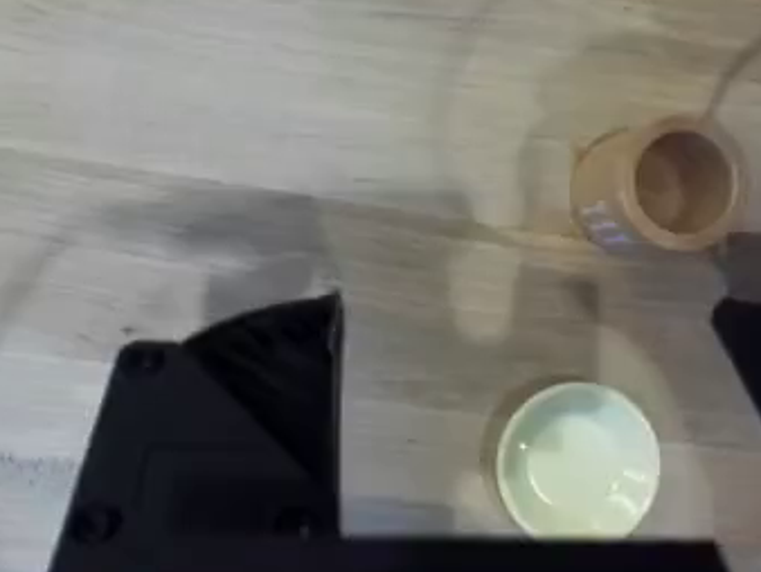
A grasp on the brown cup at (656, 190) requires a jaw opening of about 7.4 centimetres.
